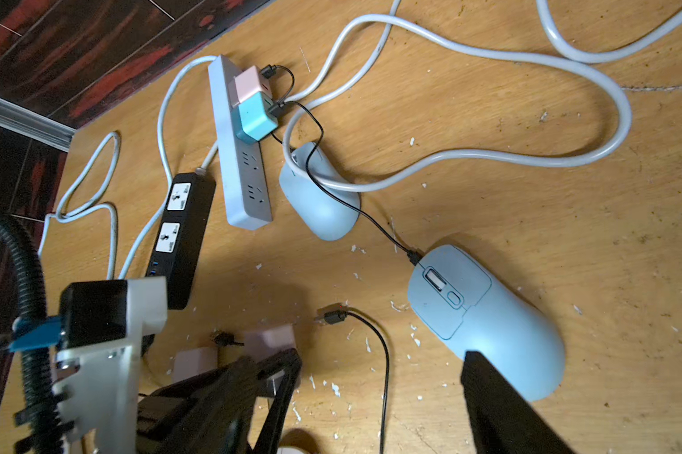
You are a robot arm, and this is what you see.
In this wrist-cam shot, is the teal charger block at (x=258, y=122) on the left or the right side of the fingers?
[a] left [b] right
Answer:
[a]
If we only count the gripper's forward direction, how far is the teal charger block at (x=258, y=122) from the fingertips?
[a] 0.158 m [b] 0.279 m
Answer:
[b]
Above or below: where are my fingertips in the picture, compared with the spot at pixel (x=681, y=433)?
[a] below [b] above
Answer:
[b]
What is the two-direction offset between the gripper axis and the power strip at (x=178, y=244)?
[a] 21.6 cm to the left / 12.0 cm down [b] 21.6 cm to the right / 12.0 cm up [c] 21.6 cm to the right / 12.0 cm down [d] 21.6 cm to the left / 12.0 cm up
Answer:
[a]
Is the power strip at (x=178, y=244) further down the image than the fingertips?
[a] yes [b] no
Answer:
[b]
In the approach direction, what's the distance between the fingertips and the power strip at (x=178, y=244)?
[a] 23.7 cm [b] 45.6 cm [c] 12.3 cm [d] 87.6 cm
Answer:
[a]
